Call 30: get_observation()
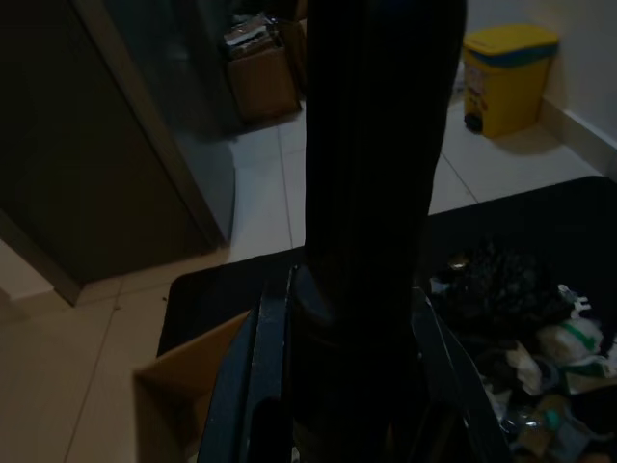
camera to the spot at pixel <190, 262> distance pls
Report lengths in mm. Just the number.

1027

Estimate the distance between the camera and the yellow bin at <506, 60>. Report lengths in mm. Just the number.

989

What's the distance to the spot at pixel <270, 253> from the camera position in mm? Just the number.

986

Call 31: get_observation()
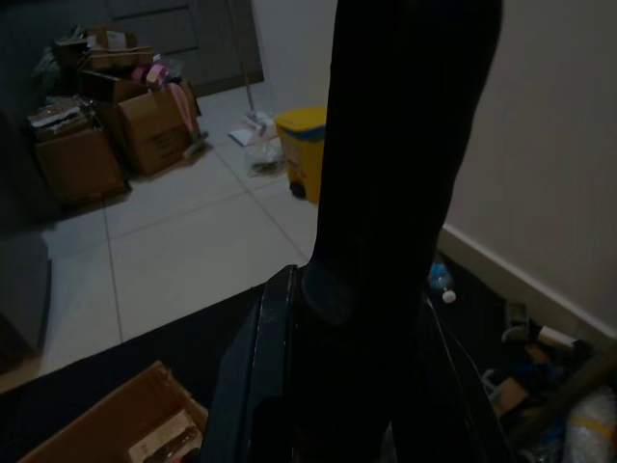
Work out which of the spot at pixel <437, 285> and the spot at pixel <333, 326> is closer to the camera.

spot at pixel <333, 326>

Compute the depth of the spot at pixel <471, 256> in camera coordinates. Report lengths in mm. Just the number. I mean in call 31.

874

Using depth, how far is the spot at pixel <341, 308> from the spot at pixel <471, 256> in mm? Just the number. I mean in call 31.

880

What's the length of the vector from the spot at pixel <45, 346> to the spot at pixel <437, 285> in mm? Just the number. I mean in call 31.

887

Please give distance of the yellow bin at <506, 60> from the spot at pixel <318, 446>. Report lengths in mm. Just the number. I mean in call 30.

1135

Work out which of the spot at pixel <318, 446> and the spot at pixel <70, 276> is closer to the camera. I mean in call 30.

spot at pixel <318, 446>

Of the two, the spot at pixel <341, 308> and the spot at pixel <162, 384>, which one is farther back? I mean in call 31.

spot at pixel <162, 384>

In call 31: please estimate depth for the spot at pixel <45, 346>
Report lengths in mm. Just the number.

874

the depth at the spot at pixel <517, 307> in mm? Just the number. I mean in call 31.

767

